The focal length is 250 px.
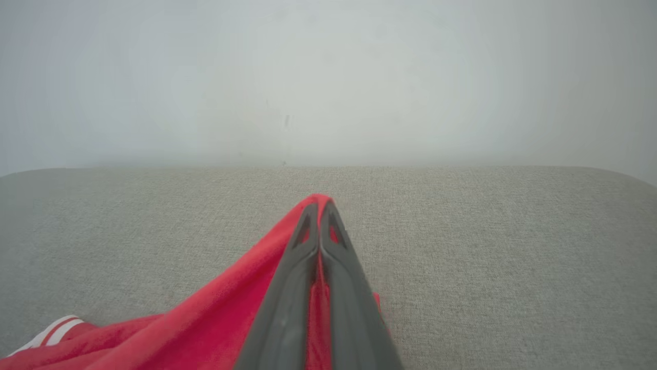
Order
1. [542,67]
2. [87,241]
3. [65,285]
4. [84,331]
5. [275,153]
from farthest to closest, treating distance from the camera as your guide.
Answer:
1. [275,153]
2. [542,67]
3. [87,241]
4. [65,285]
5. [84,331]

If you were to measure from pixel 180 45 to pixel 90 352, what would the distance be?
419 millimetres

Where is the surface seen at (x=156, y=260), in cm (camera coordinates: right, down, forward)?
(-16.8, 5.4, 23.9)

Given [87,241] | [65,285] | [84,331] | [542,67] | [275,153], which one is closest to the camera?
[84,331]

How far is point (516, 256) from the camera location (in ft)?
0.675

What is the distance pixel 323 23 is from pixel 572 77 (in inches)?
14.08

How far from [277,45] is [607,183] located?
45.4 centimetres

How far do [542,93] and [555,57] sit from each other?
5.0 centimetres

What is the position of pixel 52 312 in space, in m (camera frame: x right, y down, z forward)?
(-0.243, 0.094, 0.205)

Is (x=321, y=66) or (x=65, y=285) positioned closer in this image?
(x=65, y=285)

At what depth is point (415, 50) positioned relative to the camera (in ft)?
1.149

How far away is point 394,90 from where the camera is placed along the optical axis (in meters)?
0.390

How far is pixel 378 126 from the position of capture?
16.93 inches

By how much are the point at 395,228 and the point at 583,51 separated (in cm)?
36.6

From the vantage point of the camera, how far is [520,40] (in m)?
0.324

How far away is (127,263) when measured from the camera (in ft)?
0.785

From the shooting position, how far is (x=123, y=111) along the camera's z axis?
47.1cm

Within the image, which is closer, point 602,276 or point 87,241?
point 602,276

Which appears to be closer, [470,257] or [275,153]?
[470,257]

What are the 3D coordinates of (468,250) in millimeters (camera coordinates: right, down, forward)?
(117, 39, 215)

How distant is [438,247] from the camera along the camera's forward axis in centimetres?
21.9

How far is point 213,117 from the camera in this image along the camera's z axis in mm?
458

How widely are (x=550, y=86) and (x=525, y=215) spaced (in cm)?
25.0
